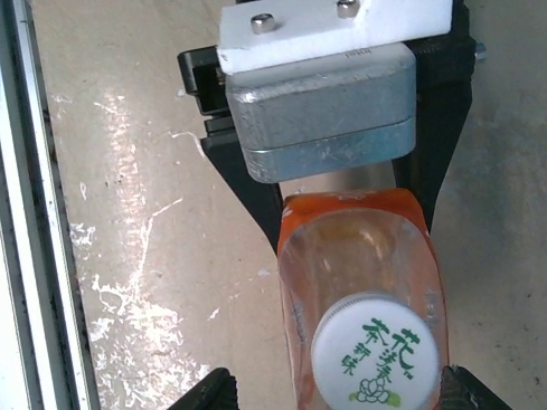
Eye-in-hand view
Should you shift left or right to be lined up with the metal rail seen at <8, 196>?
Options: right | left
Answer: left
Hey, is the hand aimed at the orange label seen at <359, 203> to within about 1.6 inches?
Options: No | Yes
Answer: Yes
By how much, and which way, is the white cap seen at <374, 359> off to the side of the gripper?
Answer: 0.3 inches to the right
how much further does the gripper need to advance to be level with the orange label seen at <359, 203>
Options: 1.4 inches | 2.6 inches
Answer: 2.6 inches
How far is the metal rail seen at <8, 196> beyond where the jaws currently end, along the gripper axis?
Options: 16.9 inches | 8.2 inches
Answer: 8.2 inches
Guess how far the white cap seen at <374, 359> is from the lens.
Options: 3.7 inches | 5.4 inches
Answer: 3.7 inches
